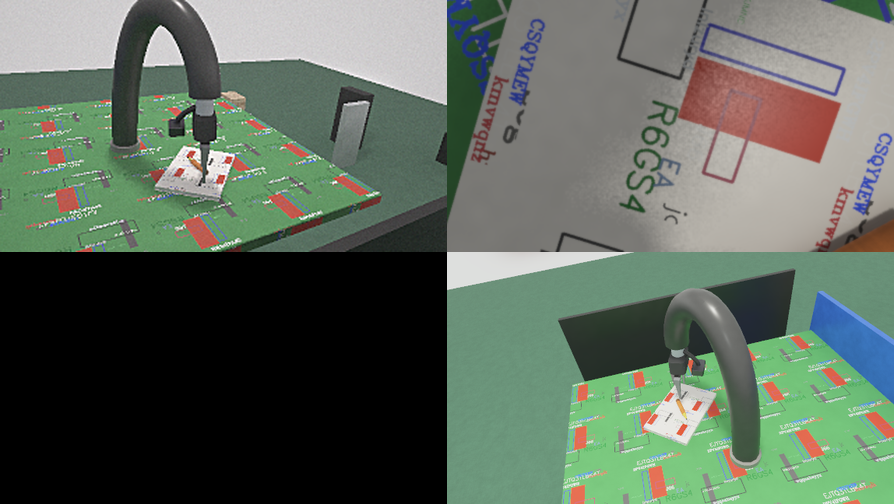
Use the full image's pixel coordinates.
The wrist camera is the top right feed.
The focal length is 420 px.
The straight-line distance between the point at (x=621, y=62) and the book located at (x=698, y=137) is 1.3in.
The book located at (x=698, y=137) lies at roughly 5.2in from the camera.
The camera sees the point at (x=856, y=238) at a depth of 5.5in.
